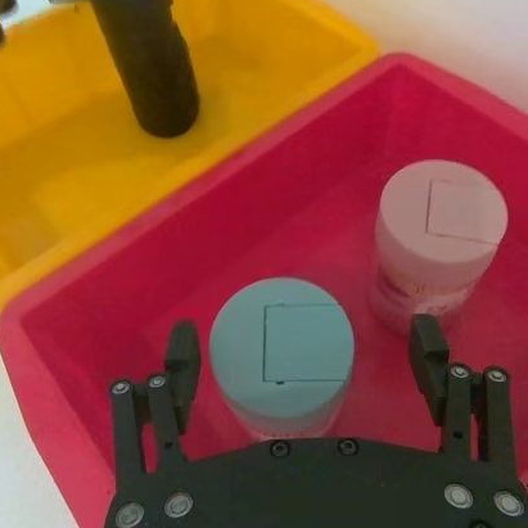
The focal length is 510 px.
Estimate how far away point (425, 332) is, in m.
0.16
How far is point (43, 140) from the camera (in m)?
0.34
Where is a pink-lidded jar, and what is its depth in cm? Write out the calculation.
Location: (443, 213)
Edge pixels: (376, 238), (492, 258)
Apparent size = √((492 − 376)² + (258 − 238)²) = 118 px
Actual size ≈ 4.5 cm
Depth = focal length × actual size ÷ apparent size = 510 × 4.5 ÷ 118 = 19.4 cm
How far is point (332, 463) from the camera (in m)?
0.11
